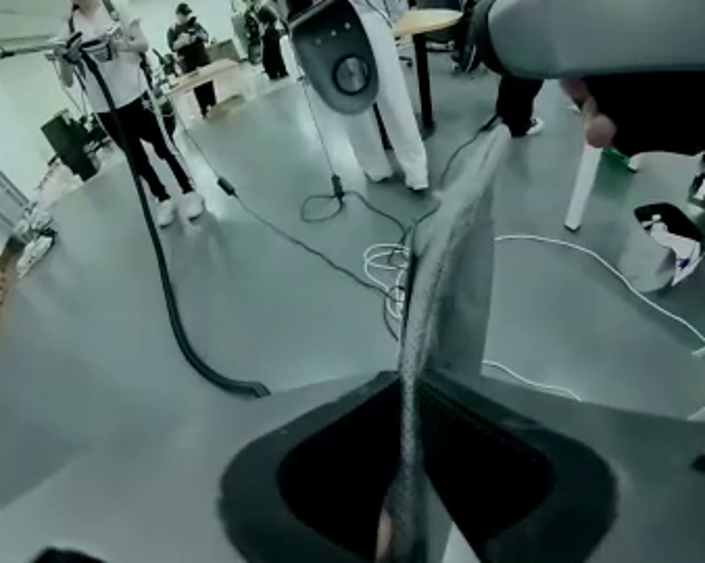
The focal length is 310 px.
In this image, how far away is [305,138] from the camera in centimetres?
233.6

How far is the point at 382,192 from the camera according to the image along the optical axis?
1672mm

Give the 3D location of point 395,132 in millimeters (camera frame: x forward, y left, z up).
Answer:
(1430, -200, 739)

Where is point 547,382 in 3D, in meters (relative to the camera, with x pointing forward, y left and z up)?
(0.897, -0.608, -0.351)

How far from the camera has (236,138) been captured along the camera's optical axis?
266.9 cm

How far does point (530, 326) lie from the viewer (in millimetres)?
1018

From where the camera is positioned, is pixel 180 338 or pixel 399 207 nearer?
pixel 180 338

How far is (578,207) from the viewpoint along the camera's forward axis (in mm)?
1086

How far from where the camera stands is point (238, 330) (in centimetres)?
133.0

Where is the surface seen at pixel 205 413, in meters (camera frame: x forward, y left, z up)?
(1.112, 0.533, -0.488)

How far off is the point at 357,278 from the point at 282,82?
11.855 ft

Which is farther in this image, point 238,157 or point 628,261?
point 238,157

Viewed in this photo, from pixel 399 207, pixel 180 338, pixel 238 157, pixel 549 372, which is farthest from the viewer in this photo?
pixel 238 157

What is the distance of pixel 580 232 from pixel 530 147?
0.770 m

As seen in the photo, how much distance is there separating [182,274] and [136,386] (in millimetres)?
621

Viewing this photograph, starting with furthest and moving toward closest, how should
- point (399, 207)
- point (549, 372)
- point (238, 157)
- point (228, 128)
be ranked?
point (228, 128) → point (238, 157) → point (399, 207) → point (549, 372)

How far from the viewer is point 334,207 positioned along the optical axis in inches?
66.47

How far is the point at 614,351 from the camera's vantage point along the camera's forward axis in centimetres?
86.5

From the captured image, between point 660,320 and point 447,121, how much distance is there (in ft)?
6.056

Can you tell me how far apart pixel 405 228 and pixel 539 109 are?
62.55 inches

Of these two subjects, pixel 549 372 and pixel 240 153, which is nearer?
pixel 549 372

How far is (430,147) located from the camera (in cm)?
186.0

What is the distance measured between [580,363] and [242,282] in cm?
142.6
